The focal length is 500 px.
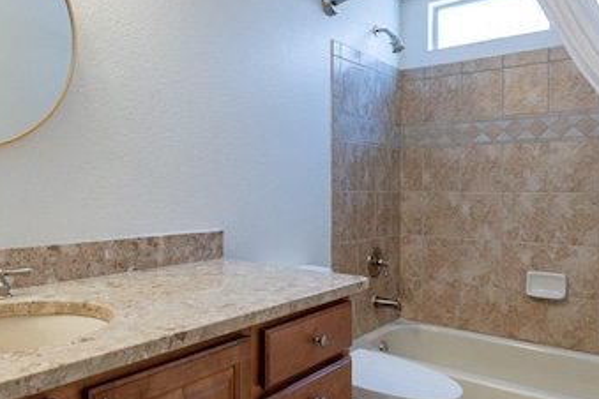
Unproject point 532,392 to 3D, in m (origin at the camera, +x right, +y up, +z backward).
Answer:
(0.94, -0.80, -2.31)

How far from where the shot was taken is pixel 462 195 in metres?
3.06

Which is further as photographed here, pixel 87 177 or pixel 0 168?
pixel 87 177

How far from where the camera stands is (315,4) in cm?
235

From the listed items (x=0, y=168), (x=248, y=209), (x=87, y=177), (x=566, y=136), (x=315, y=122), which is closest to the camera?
(x=0, y=168)

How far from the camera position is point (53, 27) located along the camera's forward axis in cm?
123

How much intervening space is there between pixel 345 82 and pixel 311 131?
0.42m

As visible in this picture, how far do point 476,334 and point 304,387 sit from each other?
6.54 ft

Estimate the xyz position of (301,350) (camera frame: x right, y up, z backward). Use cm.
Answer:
(-1, -37, -124)

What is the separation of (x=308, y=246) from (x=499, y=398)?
1016 mm

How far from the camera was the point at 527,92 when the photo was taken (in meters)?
2.88

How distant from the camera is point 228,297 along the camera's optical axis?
3.81 feet

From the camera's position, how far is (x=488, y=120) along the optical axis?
298 cm

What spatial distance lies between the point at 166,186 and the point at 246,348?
0.71 meters

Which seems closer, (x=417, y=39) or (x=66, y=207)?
(x=66, y=207)

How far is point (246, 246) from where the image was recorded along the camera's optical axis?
1943mm

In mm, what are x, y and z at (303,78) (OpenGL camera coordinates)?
(1, 548, -2269)

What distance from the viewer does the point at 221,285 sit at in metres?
1.30

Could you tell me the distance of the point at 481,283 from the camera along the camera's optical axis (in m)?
3.00

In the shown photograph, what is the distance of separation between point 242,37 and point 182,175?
25.0 inches

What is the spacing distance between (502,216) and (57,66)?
2.47 metres

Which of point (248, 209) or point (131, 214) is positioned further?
point (248, 209)

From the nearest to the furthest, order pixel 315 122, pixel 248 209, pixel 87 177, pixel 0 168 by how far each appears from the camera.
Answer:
pixel 0 168 < pixel 87 177 < pixel 248 209 < pixel 315 122
